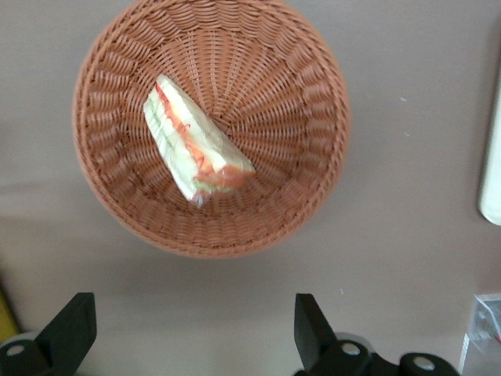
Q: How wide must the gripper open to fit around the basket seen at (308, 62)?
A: 287 millimeters.
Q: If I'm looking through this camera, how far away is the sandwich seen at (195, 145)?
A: 313 millimeters.
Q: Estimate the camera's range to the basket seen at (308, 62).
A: 348 millimeters.
